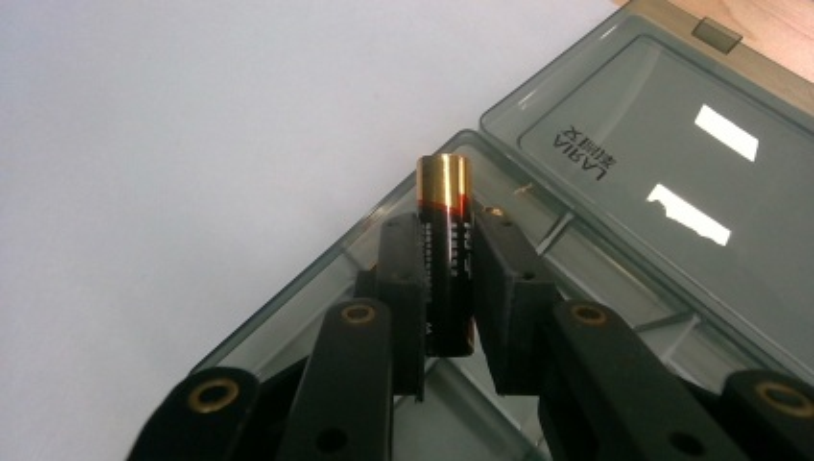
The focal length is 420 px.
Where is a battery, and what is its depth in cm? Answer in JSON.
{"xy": [444, 169], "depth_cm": 10.8}
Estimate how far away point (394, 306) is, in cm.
7.8
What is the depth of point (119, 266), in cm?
18.7
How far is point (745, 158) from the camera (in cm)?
18.6
